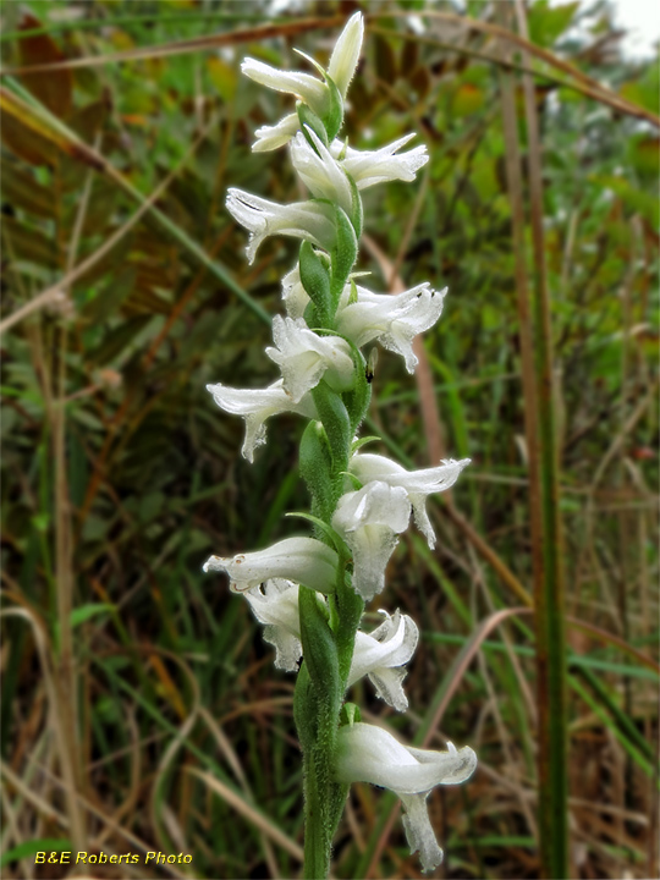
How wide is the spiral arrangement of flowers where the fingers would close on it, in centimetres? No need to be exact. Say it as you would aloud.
Two centimetres.
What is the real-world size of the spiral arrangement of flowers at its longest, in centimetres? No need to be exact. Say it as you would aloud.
Eight centimetres.
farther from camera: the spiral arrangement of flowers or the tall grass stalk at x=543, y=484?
The tall grass stalk.
